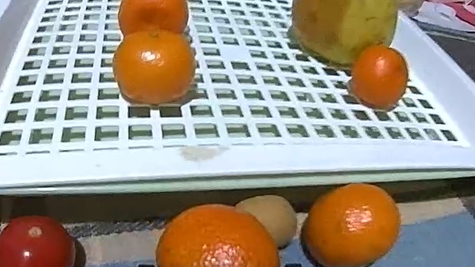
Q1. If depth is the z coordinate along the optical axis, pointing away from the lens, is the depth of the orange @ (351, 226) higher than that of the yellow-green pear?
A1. No.

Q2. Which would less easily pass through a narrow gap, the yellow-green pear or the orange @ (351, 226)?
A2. The yellow-green pear.

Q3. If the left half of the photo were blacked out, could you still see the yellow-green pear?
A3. Yes.

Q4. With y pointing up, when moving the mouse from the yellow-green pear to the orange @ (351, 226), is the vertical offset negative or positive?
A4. Negative.

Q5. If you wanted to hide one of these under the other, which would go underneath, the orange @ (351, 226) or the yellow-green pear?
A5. The orange.

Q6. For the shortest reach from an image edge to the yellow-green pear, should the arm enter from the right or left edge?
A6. Right.

